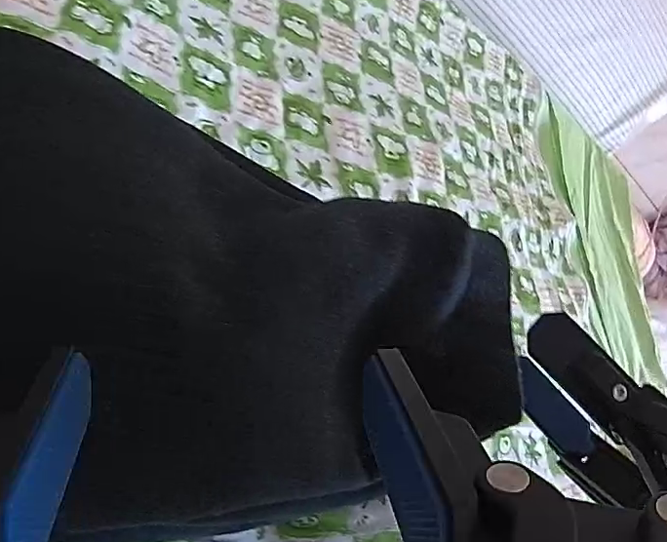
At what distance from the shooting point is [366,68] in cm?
48.6

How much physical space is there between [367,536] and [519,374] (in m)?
0.112

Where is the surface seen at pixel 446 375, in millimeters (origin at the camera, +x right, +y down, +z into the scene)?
(45, 42, 233)

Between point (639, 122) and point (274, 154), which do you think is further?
point (639, 122)

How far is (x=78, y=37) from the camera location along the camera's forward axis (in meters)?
0.279

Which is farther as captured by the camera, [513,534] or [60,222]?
[60,222]

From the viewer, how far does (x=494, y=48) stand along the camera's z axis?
67.3cm

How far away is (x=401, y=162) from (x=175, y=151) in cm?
29.5

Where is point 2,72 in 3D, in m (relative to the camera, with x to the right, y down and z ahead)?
(-0.099, -0.059, 0.153)

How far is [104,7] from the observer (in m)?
0.303

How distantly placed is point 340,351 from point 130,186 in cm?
8.7

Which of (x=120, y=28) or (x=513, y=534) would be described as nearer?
(x=513, y=534)

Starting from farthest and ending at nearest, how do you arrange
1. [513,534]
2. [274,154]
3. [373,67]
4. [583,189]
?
[583,189], [373,67], [274,154], [513,534]

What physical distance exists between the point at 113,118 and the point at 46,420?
11.5 cm

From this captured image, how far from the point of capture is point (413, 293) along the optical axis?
23.0 centimetres

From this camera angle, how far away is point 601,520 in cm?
7.9

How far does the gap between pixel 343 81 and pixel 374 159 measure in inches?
2.92

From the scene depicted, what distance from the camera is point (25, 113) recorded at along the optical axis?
0.153 meters

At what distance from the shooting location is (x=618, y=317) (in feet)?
2.331

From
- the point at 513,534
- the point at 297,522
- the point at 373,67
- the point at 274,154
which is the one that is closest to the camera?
the point at 513,534

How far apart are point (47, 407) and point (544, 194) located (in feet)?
2.143

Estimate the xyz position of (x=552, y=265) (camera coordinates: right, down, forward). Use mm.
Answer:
(229, -1, 596)

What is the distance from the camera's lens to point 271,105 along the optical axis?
391 mm
